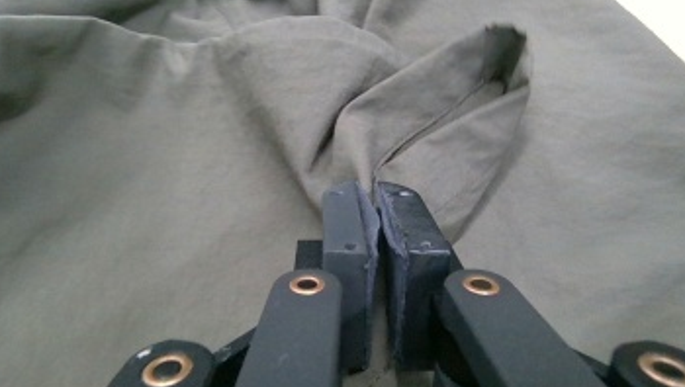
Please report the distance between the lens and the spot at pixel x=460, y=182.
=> Roughly 5.0in from the viewpoint.
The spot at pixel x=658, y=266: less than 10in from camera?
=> yes
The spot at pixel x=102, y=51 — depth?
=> I'd estimate 5.6in.
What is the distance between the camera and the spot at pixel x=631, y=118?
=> Estimated at 6.2in.
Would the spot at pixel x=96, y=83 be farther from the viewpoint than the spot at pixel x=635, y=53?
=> no
